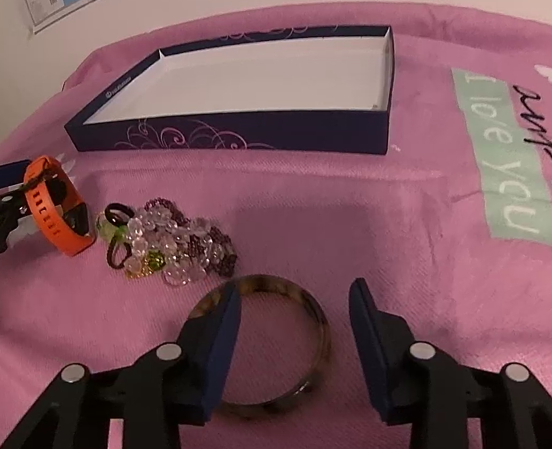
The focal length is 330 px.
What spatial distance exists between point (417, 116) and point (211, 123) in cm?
14.8

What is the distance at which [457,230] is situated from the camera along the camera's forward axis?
145 millimetres

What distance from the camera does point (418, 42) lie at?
0.289 m

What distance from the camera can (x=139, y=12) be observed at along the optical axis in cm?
42.9

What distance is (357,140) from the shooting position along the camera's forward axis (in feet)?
0.624

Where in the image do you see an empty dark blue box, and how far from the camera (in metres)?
(238, 139), 0.219 metres

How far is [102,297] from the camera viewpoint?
162 mm

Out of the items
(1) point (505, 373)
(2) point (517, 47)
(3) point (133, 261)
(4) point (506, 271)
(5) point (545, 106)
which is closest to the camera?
(1) point (505, 373)

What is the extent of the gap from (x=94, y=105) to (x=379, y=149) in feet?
0.961

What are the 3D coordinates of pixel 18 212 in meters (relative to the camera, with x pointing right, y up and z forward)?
(-0.157, 0.005, 0.155)

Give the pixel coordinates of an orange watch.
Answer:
[56, 209]

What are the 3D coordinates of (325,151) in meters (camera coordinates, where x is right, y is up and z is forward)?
(0.032, 0.047, 0.205)

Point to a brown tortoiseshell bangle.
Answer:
(291, 337)

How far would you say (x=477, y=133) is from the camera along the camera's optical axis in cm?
19.0

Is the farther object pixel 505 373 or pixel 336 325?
pixel 336 325

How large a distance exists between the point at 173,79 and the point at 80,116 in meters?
0.123

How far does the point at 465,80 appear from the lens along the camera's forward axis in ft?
0.760

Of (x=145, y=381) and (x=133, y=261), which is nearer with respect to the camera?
(x=145, y=381)

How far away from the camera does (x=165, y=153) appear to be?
24.4 centimetres

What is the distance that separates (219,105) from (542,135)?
0.887 ft
